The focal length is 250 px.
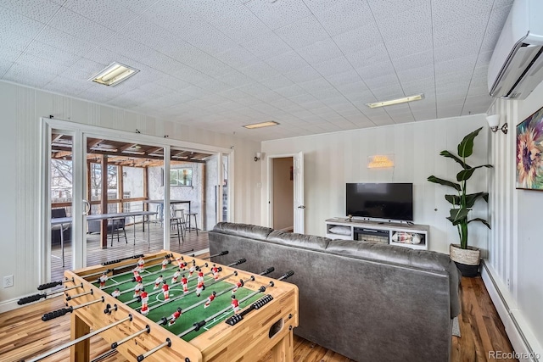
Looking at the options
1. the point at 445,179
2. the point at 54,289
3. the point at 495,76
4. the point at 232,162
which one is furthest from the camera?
the point at 232,162

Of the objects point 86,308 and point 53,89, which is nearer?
point 86,308

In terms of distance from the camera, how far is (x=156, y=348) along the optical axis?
3.37ft

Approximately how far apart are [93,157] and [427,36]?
165 inches

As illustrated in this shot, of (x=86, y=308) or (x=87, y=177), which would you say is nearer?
(x=86, y=308)

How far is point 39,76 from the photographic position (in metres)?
2.61

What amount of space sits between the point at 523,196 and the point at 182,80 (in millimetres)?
3482

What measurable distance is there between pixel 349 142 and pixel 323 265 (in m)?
3.77

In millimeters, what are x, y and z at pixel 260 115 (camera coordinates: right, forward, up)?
(-188, 4082, 1073)

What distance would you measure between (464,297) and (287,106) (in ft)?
11.0

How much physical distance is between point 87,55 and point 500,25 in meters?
3.24

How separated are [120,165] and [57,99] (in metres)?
1.22

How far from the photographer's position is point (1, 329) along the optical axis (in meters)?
2.39

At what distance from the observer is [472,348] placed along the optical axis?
6.87 ft

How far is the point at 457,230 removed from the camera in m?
4.13

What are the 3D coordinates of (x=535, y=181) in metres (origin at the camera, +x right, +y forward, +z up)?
(1.98, 1.86, 0.00)

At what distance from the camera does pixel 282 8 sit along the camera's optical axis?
5.26ft

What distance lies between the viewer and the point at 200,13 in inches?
64.6

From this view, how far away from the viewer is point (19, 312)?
2.71 m

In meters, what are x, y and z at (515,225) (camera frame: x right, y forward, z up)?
(2.39, 2.44, -0.44)

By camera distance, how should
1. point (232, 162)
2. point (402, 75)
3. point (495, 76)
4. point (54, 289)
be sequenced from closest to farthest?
point (495, 76), point (402, 75), point (54, 289), point (232, 162)

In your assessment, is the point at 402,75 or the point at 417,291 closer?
the point at 417,291

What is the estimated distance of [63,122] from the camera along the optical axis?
3.14 metres
